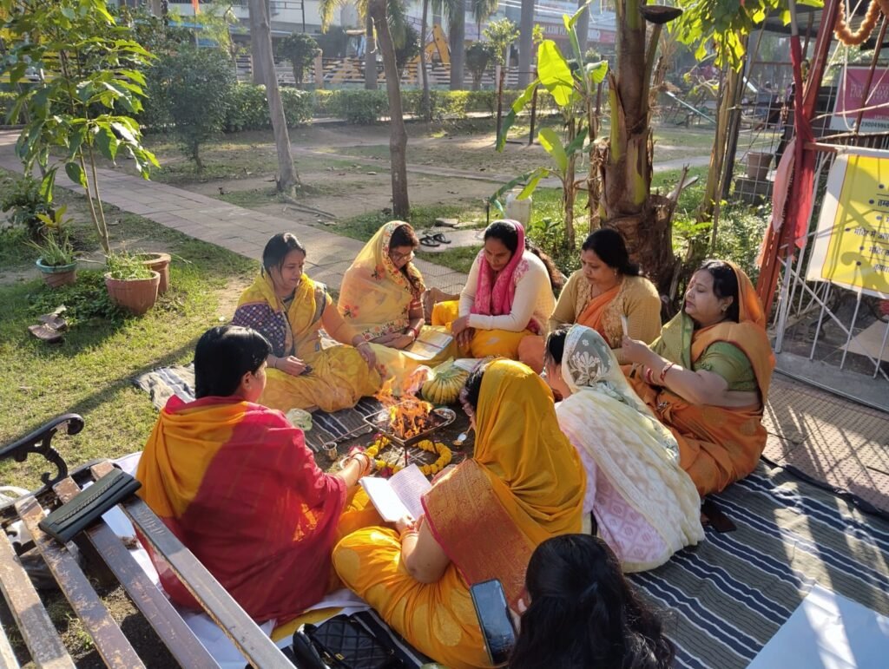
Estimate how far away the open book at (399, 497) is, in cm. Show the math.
Edge pixels: (370, 500), (431, 484)
True span ≈ 29.0 cm
Span in pixels = sqrt((431 - 370)^2 + (500 - 484)^2) = 63 px
Focal length ≈ 630 px
Depth = focal length * true span / span in pixels = 630 * 29.0 / 63 = 290.0 cm
